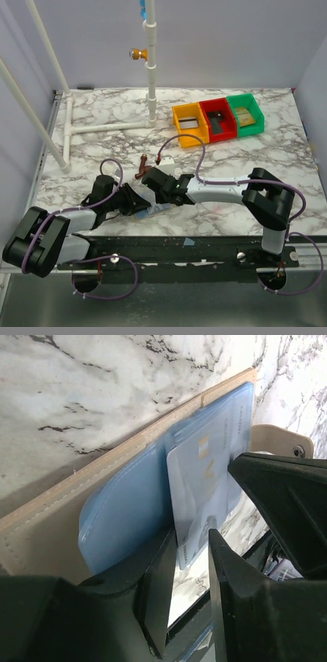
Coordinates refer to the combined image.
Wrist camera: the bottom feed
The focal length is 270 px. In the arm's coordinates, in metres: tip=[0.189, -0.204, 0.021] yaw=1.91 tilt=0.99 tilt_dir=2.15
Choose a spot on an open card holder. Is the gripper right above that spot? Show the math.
Open card holder: pixel (35, 532)
Where the gripper would land: (185, 533)
Offset right in the picture ≈ -0.065 m
Offset up in the picture ≈ 0.051 m
Picture right, in the arm's axes = (cos(yaw), sin(yaw)) = (cos(1.91), sin(1.91)) = (-0.333, 0.943)
Picture up, in the arm's axes = (-sin(yaw), cos(yaw)) = (-0.943, -0.333)
Move = offset right × picture right + offset up × picture up = -0.065 × (-0.333, 0.943) + 0.051 × (-0.943, -0.333) = (-0.026, -0.078) m
Target = tip + move = (0.189, -0.204) + (-0.026, -0.078) = (0.163, -0.282) m
Distance to move = √((-0.026)² + (-0.078)²) = 0.082 m
Lined up (within 0.02 m)? 0.082 ≥ 0.02, so no
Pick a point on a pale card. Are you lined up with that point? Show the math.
Pale card: pixel (197, 481)
Where the gripper would land: (185, 533)
Offset right in the picture ≈ 0.012 m
Offset up in the picture ≈ 0.029 m
Picture right, in the arm's axes = (cos(yaw), sin(yaw)) = (cos(1.91), sin(1.91)) = (-0.333, 0.943)
Picture up, in the arm's axes = (-sin(yaw), cos(yaw)) = (-0.943, -0.333)
Move = offset right × picture right + offset up × picture up = 0.012 × (-0.333, 0.943) + 0.029 × (-0.943, -0.333) = (-0.031, 0.002) m
Target = tip + move = (0.189, -0.204) + (-0.031, 0.002) = (0.158, -0.202) m
Distance to move = √((-0.031)² + 0.002²) = 0.031 m
Lined up (within 0.02 m)? 0.031 ≥ 0.02, so no
